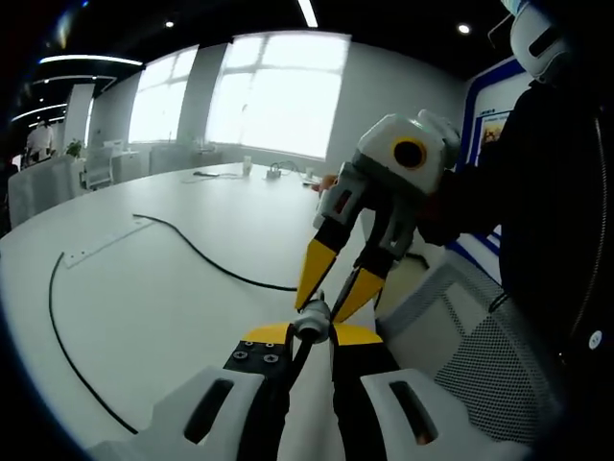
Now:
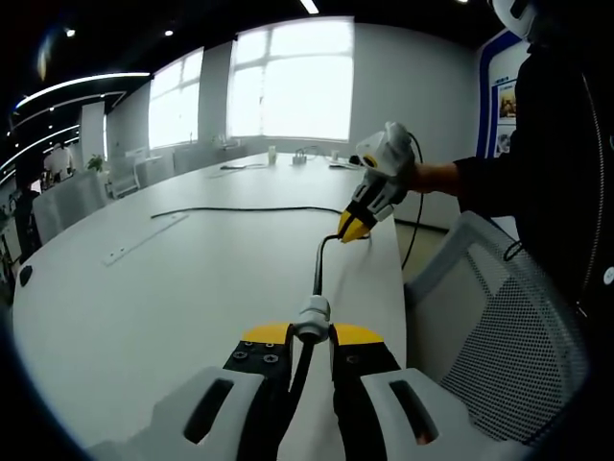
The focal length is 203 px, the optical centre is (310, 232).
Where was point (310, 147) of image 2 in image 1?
[285, 162]
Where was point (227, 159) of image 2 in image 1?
[202, 165]
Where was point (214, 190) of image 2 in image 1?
[186, 196]
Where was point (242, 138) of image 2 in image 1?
[219, 145]
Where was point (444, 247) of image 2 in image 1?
[422, 284]
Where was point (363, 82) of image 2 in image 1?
[347, 101]
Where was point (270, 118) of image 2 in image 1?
[249, 128]
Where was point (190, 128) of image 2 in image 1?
[171, 126]
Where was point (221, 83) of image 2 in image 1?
[208, 84]
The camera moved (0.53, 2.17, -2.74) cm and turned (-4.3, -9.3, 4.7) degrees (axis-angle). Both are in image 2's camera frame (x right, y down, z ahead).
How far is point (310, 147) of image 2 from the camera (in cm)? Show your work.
Match in image 1: (285, 162)
Lens distortion: small
Without the rotation = (285, 162) rotated by (4.3, 9.3, -4.7) degrees = (311, 146)
Disparity in x = 311 - 310 = 1 px, too small to triangulate
Depth ≈ 236.6 cm
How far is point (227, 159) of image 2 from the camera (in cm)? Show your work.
Match in image 1: (202, 165)
Lens distortion: too large to triangulate
Depth ≈ 247.4 cm
